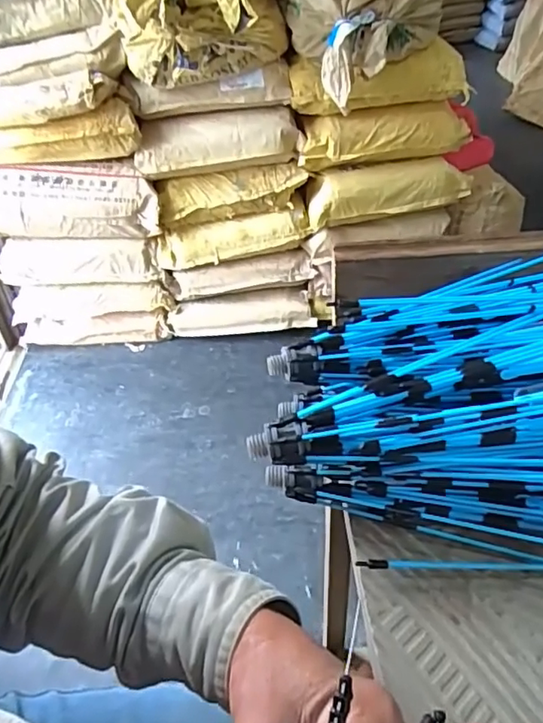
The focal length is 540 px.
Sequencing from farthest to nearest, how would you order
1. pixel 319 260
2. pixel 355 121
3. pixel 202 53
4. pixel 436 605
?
pixel 319 260 → pixel 355 121 → pixel 202 53 → pixel 436 605

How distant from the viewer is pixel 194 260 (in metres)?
1.435

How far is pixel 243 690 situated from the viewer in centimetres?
25.4

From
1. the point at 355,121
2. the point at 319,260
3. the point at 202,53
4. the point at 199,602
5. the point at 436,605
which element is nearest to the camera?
the point at 199,602

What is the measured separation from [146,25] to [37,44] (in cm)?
25.0

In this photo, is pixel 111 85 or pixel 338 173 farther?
pixel 338 173

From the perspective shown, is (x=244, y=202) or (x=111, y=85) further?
(x=244, y=202)

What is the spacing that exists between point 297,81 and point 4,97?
0.637 meters

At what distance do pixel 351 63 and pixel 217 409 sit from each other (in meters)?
0.900

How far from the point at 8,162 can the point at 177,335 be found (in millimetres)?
621

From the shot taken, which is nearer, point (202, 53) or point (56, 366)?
point (202, 53)

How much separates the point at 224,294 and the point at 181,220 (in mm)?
260

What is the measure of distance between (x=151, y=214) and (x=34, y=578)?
3.677ft

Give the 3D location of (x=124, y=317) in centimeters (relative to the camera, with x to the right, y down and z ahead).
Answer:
(-41.0, -13.2, 153.7)

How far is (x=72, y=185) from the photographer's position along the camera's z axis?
1272 mm

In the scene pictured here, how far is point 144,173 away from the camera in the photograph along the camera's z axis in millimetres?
1277

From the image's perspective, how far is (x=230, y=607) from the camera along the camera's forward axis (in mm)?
292

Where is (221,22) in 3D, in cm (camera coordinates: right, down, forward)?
(-10.3, -69.6, 102.8)

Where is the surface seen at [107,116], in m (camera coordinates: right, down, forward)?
(-0.366, -0.548, 1.154)

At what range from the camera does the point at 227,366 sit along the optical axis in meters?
1.534

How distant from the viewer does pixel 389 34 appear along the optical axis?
3.537 ft

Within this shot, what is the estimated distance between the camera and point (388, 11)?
1.044m

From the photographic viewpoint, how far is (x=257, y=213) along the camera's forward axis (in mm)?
1381
